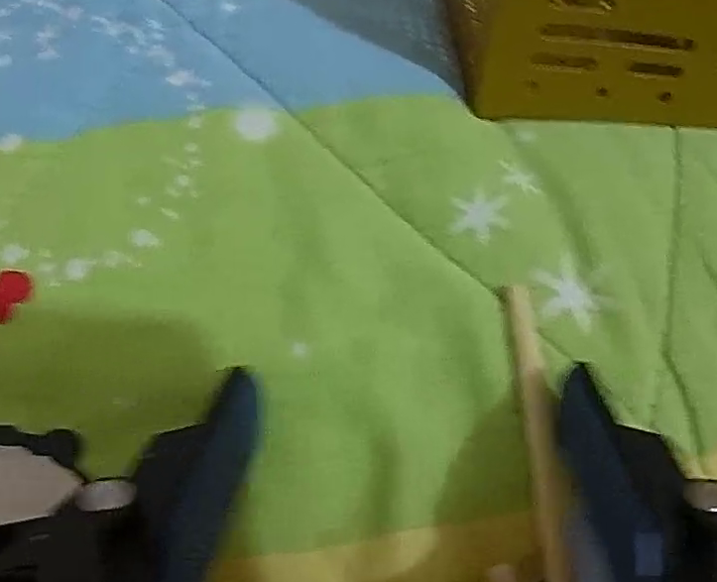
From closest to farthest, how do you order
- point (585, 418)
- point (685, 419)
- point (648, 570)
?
point (648, 570) → point (585, 418) → point (685, 419)

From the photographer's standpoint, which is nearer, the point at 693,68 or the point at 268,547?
the point at 268,547

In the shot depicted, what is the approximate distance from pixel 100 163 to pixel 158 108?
0.025 metres

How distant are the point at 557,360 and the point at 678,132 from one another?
0.312ft

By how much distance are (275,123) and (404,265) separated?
0.057m

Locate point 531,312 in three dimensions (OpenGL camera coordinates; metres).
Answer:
(0.040, -0.005, -0.140)

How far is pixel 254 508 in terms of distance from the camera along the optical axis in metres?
0.118

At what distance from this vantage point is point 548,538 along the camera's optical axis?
113 mm

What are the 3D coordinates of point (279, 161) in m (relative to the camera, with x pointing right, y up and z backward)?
(-0.021, 0.034, -0.161)

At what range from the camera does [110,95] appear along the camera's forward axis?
17.3cm

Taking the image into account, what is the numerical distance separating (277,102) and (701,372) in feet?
0.446

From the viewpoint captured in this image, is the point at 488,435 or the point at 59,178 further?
the point at 59,178

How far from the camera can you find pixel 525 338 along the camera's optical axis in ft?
0.446

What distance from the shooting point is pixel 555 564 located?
10.9 centimetres

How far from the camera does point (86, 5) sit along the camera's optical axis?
19.8cm

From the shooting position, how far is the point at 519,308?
14.0 cm

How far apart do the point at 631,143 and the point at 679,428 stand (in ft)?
0.295

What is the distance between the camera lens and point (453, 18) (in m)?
0.192

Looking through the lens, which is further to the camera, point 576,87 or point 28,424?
point 576,87

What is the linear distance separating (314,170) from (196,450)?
9.0cm

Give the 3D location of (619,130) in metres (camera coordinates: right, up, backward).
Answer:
(0.080, 0.049, -0.172)

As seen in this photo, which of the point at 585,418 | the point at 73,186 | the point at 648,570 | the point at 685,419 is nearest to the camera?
the point at 648,570

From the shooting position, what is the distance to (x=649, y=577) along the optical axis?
6.9 centimetres
